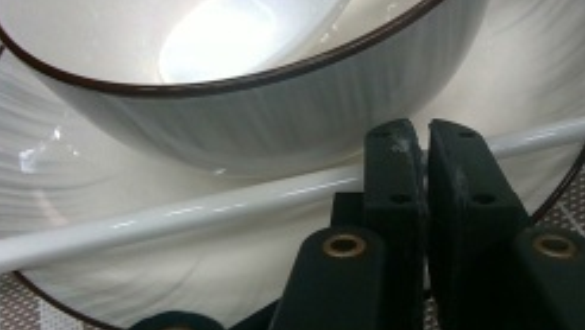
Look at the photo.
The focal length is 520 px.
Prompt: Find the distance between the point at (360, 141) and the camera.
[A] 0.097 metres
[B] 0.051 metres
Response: A

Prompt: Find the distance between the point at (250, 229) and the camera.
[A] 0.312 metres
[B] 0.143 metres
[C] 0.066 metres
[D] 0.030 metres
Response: B

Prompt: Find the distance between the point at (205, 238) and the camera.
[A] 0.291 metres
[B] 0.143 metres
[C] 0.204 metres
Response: B

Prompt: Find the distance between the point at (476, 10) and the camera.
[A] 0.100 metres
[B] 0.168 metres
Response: A

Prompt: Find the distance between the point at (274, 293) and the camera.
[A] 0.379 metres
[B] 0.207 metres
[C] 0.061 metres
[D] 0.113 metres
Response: D

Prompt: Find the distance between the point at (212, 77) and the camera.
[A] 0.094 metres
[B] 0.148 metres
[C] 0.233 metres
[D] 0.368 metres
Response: B

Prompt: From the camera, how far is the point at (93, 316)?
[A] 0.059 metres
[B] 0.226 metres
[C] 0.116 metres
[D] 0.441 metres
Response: C

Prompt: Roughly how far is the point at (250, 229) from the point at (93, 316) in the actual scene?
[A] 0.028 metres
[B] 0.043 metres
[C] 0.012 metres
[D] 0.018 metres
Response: B

